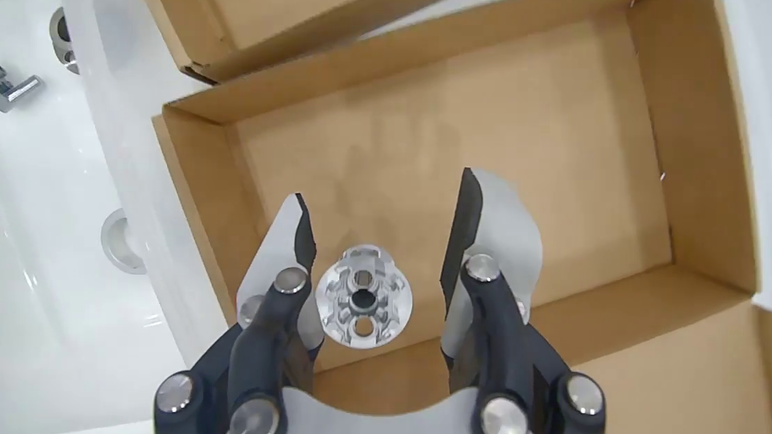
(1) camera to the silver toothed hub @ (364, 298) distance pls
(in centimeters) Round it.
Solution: About 19 centimeters.
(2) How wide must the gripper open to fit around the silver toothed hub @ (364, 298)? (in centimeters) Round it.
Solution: Something like 5 centimeters.
